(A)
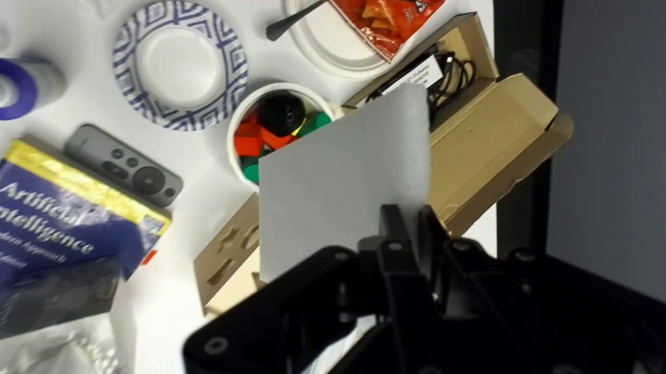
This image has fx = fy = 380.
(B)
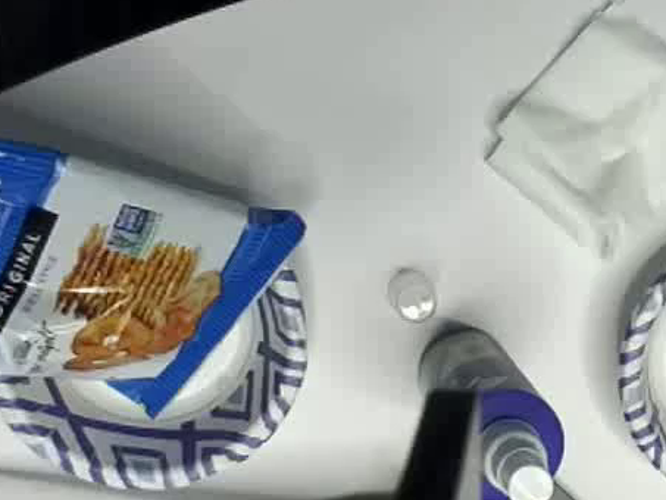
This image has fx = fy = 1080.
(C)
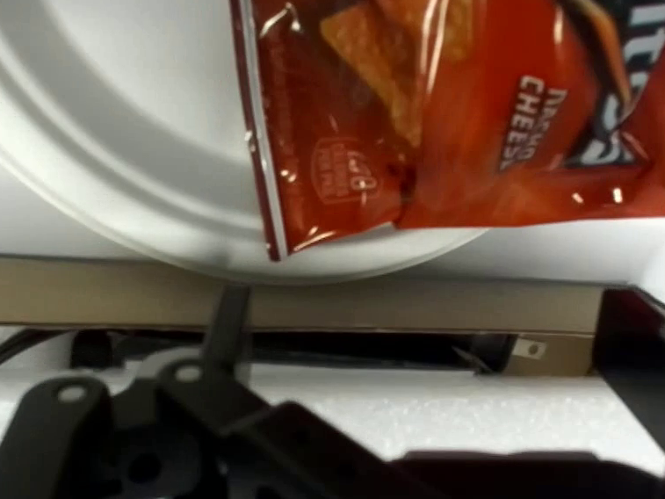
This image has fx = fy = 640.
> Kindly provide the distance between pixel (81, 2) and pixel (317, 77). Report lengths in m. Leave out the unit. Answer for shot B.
0.775
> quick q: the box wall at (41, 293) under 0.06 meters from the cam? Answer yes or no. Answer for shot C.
no
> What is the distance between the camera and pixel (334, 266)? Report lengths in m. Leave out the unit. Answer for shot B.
0.579
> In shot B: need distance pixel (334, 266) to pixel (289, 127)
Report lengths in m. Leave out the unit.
0.075
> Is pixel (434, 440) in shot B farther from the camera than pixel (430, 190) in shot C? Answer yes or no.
no
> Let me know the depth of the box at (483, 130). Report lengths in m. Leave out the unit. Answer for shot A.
0.642
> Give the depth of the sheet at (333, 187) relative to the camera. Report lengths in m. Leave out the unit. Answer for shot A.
0.204
